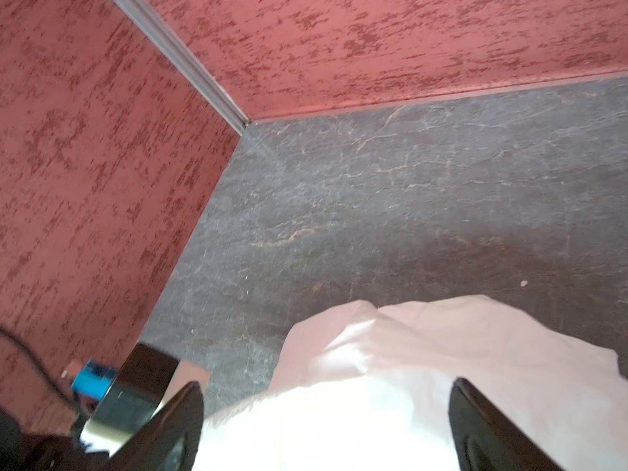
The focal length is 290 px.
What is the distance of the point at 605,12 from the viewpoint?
0.333m

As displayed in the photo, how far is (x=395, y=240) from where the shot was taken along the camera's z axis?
1.384ft

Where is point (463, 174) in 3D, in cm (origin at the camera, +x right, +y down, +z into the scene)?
(21.9, -8.2, 41.1)

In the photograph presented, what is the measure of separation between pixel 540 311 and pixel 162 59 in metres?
0.816

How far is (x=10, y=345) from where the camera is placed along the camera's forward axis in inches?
20.42

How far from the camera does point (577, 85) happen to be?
381mm

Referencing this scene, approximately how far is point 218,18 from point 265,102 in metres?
0.197

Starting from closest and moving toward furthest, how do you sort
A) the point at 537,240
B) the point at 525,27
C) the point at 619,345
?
1. the point at 619,345
2. the point at 537,240
3. the point at 525,27

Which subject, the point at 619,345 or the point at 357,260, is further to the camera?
the point at 357,260

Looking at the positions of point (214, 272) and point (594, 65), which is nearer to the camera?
point (594, 65)

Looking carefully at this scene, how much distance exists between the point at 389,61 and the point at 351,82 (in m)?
0.091

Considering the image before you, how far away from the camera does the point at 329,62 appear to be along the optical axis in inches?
21.71

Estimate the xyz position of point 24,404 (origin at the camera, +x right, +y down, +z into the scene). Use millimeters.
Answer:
(-538, 294, 543)

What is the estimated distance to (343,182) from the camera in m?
0.525

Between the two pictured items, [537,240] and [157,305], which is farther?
[157,305]

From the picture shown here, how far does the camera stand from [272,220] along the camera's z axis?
58.0cm

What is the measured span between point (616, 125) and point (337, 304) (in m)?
0.409

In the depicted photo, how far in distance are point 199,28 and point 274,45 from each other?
0.557 feet

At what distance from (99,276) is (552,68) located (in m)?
0.881

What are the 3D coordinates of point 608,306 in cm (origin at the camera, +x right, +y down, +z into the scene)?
(29.2, 6.6, 27.3)

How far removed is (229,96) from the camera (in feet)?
2.513

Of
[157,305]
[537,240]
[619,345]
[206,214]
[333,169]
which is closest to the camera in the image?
[619,345]

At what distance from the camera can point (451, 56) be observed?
45.0cm
